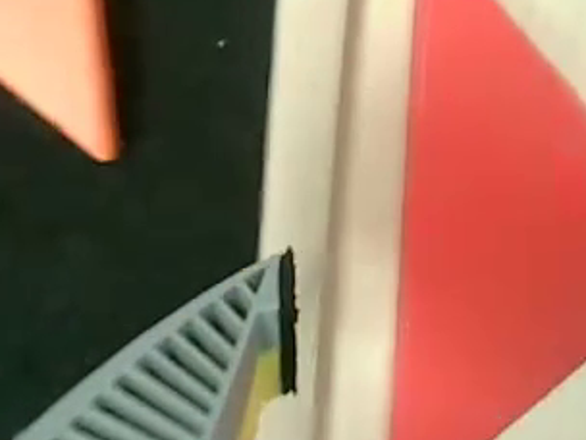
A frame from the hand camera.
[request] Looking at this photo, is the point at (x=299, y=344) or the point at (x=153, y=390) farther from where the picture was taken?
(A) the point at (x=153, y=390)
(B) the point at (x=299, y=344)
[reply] (B) the point at (x=299, y=344)
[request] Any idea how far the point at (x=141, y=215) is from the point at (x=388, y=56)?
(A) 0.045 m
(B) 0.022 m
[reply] (A) 0.045 m
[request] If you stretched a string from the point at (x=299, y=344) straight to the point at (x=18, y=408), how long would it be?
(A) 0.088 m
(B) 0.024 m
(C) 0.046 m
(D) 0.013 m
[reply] (C) 0.046 m
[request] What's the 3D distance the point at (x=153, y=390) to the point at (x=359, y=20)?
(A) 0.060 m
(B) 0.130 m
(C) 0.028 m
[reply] (A) 0.060 m
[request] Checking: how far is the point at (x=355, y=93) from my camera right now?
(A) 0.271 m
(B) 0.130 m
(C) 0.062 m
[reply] (B) 0.130 m
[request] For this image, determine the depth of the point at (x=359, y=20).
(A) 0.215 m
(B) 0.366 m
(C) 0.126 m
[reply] (C) 0.126 m
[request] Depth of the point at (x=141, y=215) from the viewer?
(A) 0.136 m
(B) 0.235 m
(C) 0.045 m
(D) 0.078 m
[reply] (A) 0.136 m
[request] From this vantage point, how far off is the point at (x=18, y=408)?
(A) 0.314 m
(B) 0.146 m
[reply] (B) 0.146 m
